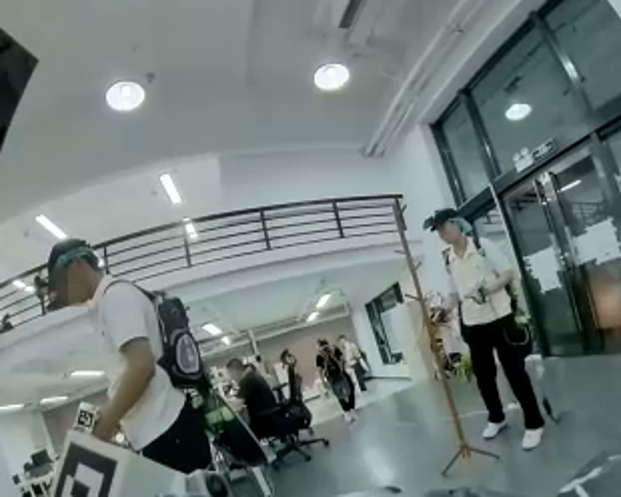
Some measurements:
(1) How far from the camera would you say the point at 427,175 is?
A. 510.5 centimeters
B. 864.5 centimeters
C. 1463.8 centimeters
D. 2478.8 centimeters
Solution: A
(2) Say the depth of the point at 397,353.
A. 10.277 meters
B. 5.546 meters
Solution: B
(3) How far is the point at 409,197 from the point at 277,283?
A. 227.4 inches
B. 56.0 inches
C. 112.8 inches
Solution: C
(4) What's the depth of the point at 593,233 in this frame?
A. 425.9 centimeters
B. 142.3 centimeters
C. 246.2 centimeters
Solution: C
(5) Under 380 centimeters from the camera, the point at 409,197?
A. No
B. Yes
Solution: A
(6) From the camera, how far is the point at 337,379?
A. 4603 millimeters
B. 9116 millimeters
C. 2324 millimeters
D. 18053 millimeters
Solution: A
